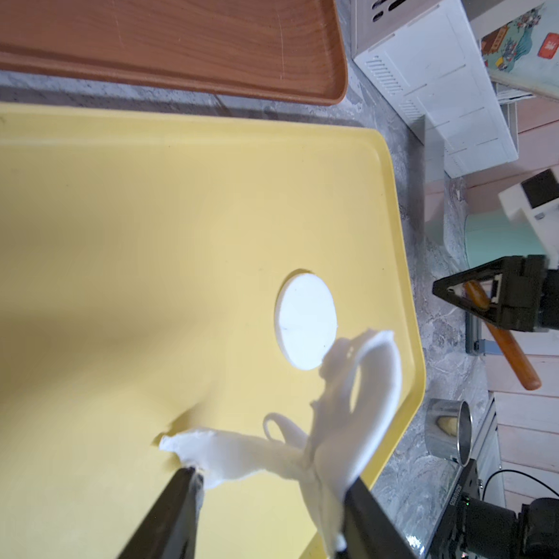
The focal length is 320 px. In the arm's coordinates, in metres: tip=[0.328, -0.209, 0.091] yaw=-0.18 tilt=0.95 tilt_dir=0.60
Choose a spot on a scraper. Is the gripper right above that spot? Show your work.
Scraper: at (510, 351)
Where the gripper would land: (149, 429)
Error right in the image ≈ 0.313 m
Error up in the image ≈ 0.028 m
Image right, in the arm's axes = (cos(yaw), sin(yaw)) = (cos(-0.18), sin(-0.18)) = (0.984, -0.179)
Image up, in the arm's axes = (-sin(yaw), cos(yaw)) = (0.179, 0.984)
Move = error right · image right + error up · image up = 0.313 · (0.984, -0.179) + 0.028 · (0.179, 0.984) = (0.313, -0.028) m
Goal = tip + move = (0.328, -0.209) + (0.313, -0.028) = (0.641, -0.237) m
Length of the move = √(0.313² + (-0.028)²) = 0.314 m
Lined up (within 0.02 m)? 0.314 ≥ 0.02, so no
